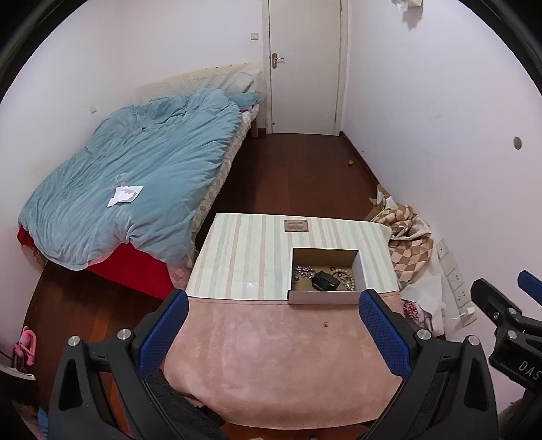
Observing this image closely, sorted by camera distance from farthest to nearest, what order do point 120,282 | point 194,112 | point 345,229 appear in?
1. point 194,112
2. point 120,282
3. point 345,229

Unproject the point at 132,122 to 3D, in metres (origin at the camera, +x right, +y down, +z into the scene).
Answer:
(-1.306, -1.009, 1.426)

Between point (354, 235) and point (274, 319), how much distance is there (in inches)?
14.43

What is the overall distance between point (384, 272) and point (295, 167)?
57.88 inches

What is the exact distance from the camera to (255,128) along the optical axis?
2.279 m

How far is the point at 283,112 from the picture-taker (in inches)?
87.53

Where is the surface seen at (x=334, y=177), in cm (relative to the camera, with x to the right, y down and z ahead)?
(54.0, -45.5, 170.2)

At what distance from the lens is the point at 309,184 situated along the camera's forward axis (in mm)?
1622

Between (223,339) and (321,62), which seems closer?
(223,339)

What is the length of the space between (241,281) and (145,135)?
138.5cm

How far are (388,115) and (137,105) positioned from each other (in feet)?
7.903

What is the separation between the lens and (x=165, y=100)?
1499 mm

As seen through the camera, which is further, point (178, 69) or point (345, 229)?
point (178, 69)

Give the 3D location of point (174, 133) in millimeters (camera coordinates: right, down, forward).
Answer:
(-607, -599, 1087)

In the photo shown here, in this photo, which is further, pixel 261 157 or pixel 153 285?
pixel 261 157

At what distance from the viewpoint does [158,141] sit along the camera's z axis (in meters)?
0.993

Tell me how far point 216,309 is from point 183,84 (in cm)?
244.7

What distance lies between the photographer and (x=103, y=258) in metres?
0.526

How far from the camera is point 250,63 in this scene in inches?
67.30

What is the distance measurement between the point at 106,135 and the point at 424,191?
7.776ft

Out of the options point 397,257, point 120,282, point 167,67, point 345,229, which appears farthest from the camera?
point 167,67

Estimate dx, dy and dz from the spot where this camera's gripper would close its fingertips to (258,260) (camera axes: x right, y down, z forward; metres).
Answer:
(-0.038, 0.049, 0.441)

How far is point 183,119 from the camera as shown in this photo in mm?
1335

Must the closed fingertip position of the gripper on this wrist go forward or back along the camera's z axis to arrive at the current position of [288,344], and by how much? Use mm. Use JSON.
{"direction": "forward", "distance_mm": 277}

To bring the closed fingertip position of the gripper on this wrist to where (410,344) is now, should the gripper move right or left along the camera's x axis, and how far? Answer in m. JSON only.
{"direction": "right", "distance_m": 0.054}

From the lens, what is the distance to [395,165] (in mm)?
1231

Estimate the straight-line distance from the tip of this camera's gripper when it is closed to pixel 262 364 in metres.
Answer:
0.351
